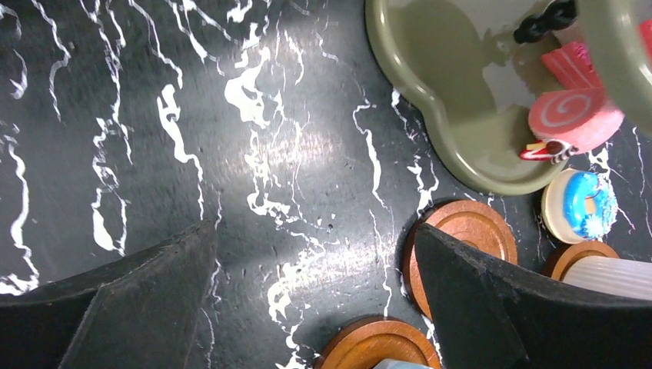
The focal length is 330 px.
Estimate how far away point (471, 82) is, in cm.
29.6
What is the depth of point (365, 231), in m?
0.265
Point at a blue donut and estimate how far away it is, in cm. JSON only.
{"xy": [590, 184], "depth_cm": 29.6}
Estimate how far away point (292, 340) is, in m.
0.245
